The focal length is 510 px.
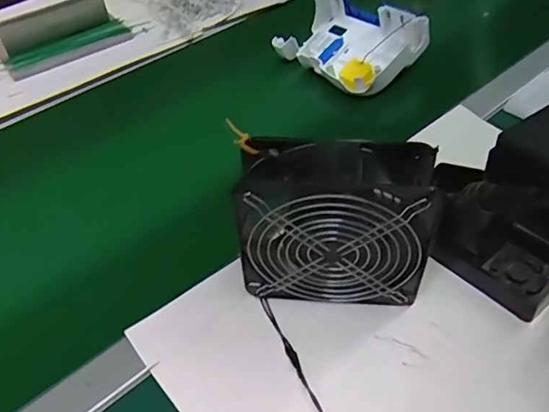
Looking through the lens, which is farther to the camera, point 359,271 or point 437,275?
point 437,275

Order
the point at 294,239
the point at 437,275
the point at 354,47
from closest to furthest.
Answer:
the point at 294,239
the point at 437,275
the point at 354,47

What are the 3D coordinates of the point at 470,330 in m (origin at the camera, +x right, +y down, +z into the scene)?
(0.168, 0.106, 0.442)

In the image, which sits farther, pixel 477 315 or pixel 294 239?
pixel 477 315

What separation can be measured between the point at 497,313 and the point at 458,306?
0.032 meters

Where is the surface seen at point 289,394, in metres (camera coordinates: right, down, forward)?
(0.012, 0.150, 0.410)

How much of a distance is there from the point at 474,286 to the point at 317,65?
1.227 ft

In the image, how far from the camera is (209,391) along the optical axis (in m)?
0.419

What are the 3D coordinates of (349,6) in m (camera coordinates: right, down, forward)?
(0.111, -0.296, 0.757)

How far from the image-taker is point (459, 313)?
45.2 cm

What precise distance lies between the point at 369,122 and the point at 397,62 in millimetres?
106

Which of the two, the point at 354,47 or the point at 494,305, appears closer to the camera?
the point at 494,305

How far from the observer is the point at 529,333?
1.423ft

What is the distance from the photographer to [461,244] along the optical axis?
1.549 feet

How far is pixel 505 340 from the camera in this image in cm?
43.5

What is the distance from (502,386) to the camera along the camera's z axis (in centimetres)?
40.8

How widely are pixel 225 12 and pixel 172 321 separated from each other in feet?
1.986

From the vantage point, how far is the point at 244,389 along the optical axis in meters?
0.419

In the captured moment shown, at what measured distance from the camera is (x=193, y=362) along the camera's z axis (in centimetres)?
43.5

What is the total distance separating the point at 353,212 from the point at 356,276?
0.250 ft

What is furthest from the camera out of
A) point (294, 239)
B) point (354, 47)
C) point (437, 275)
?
point (354, 47)

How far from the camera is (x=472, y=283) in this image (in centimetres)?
46.8

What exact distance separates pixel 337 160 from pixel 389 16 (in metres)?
0.421
